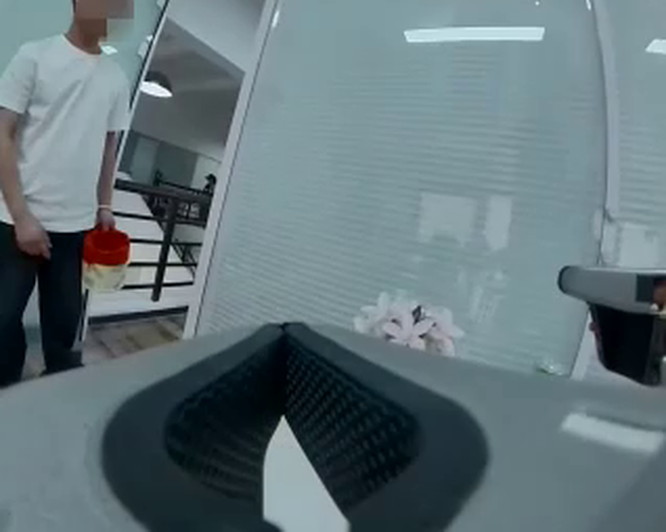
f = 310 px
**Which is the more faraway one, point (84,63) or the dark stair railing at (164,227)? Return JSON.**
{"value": "dark stair railing at (164,227)"}

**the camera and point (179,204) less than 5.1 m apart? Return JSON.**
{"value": true}

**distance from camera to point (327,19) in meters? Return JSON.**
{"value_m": 0.86}

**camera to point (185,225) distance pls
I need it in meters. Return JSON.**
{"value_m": 2.57}

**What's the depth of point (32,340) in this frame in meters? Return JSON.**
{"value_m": 1.32}

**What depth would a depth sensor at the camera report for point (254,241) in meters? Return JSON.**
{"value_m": 1.00}

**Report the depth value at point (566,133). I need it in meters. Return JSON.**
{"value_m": 0.64}

